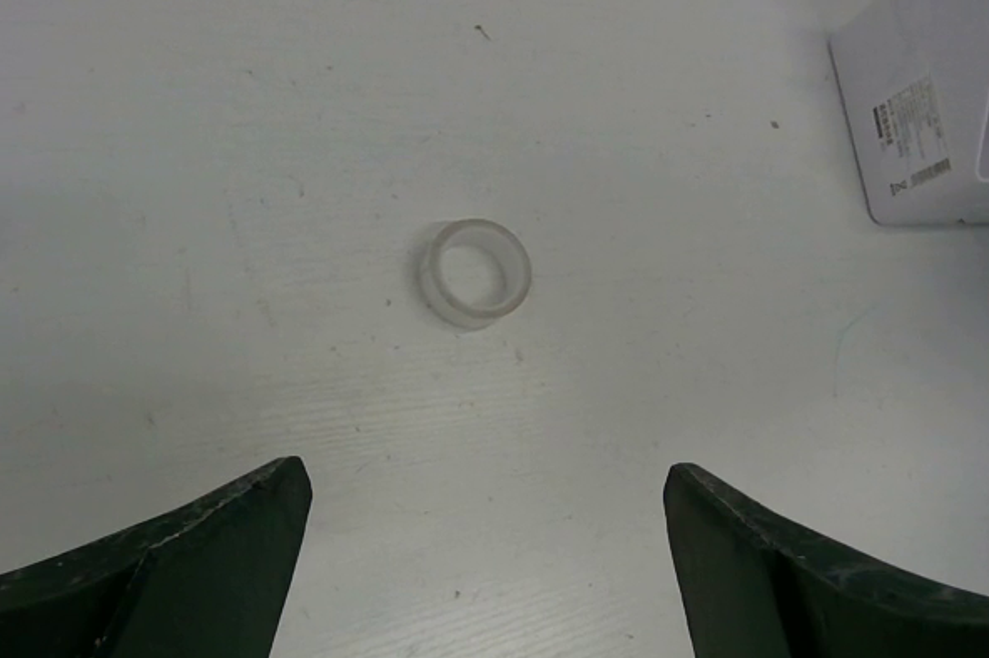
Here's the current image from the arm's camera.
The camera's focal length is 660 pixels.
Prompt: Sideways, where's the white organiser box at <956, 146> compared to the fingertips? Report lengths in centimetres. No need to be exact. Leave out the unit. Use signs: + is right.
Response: +27

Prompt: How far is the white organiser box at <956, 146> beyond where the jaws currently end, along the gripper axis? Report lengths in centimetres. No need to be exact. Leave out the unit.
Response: 29

